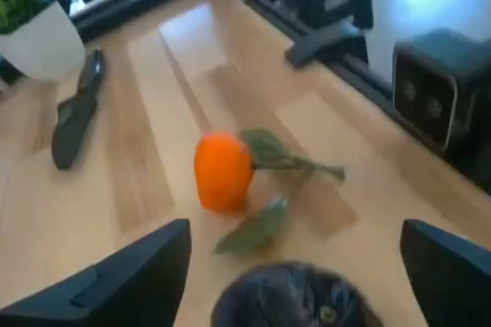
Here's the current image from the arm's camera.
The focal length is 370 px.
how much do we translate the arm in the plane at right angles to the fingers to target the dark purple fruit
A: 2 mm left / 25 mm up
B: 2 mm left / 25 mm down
B: 2 mm left / 25 mm down
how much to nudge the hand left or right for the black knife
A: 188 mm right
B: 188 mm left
B: 188 mm left
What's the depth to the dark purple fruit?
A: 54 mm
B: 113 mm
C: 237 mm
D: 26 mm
B: 113 mm
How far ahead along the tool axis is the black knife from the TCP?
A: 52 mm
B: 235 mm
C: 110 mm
B: 235 mm
